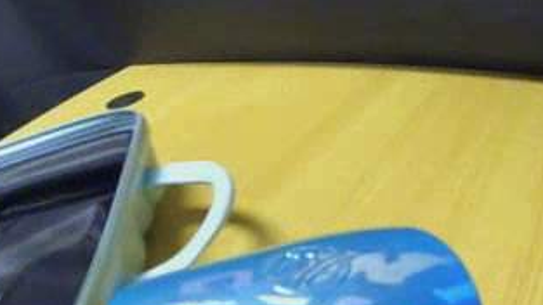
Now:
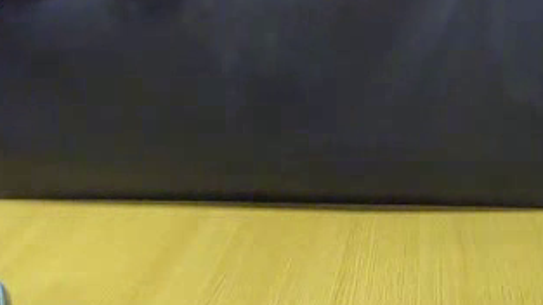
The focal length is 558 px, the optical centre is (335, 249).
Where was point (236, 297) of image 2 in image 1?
[427, 156]
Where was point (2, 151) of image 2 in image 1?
[172, 13]
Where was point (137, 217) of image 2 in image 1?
[319, 80]
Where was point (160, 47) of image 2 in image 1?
out of view
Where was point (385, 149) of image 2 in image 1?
out of view
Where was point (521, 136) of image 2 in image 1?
out of view
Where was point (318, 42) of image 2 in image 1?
out of view
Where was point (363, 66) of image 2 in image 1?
out of view
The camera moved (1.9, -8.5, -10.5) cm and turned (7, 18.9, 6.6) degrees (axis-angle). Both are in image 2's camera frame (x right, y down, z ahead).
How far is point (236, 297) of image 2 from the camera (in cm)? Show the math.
Match in image 1: (427, 156)
Lens distortion: too large to triangulate
Depth by eye ≈ 55.3 cm
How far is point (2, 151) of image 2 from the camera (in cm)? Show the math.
Match in image 1: (172, 13)
Lens distortion: too large to triangulate
Depth by eye ≈ 69.9 cm
